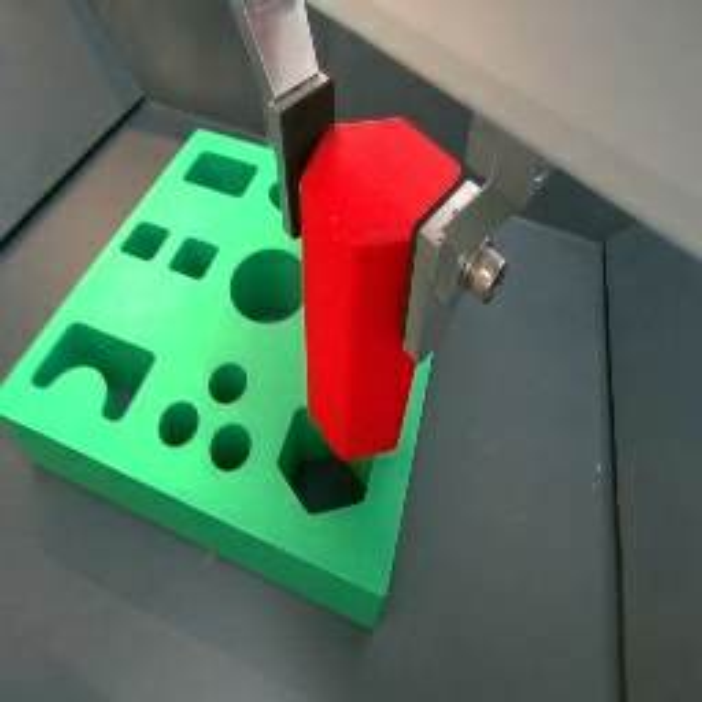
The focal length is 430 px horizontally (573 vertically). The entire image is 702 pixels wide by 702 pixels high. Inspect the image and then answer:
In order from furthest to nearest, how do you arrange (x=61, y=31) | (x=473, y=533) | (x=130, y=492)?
(x=61, y=31) > (x=473, y=533) > (x=130, y=492)

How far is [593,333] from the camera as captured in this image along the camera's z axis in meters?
0.34

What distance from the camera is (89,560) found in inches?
9.67

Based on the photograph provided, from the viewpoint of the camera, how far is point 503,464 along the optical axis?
0.28 m

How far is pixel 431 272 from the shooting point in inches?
4.74

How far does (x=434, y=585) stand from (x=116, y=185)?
0.38 metres

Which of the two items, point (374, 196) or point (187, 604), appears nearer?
point (374, 196)

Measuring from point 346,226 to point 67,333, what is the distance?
0.22 metres

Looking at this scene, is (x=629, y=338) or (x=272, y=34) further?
(x=629, y=338)

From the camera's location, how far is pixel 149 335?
261 mm

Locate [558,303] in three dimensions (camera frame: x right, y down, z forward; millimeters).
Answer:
(181, -30, 358)

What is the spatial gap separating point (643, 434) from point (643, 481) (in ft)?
0.09

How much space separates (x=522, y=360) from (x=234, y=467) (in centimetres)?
22.0

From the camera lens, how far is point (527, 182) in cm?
9.7

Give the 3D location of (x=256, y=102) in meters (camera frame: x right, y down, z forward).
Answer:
(-0.090, -0.193, 0.442)

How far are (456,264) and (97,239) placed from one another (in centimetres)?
35.9

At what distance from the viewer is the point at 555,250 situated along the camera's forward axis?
389mm

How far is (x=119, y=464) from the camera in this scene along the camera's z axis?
0.724 ft

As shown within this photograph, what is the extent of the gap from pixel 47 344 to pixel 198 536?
0.415 feet

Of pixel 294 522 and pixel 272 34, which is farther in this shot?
pixel 294 522

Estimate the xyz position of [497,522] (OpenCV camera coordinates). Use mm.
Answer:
(97, 81, 266)

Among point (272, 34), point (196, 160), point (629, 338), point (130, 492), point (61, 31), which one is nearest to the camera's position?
point (272, 34)

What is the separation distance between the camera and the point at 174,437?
0.820 ft
